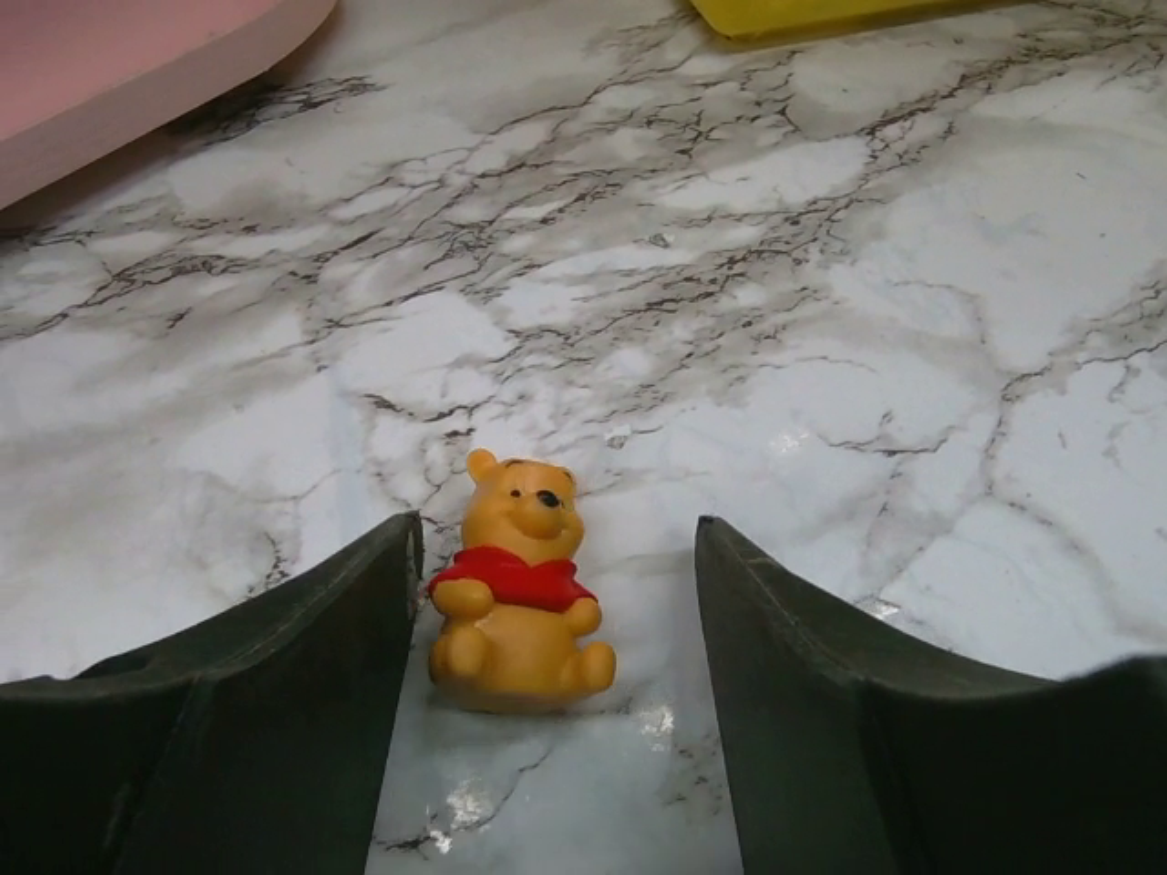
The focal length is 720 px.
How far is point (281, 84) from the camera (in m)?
0.244
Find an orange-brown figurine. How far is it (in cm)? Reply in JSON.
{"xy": [513, 602], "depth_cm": 12.5}
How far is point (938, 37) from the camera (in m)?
0.270
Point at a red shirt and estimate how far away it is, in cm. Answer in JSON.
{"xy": [544, 584], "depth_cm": 12.8}
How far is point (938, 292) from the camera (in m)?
0.198
